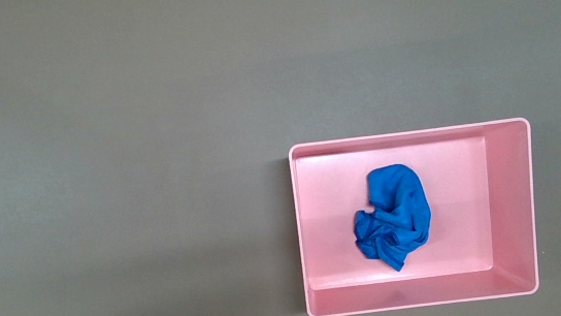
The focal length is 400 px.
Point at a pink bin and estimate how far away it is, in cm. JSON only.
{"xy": [479, 255], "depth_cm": 64.4}
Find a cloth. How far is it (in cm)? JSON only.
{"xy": [390, 232], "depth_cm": 60.7}
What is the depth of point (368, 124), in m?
0.623
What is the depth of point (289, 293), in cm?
65.5
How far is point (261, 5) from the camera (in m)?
0.605
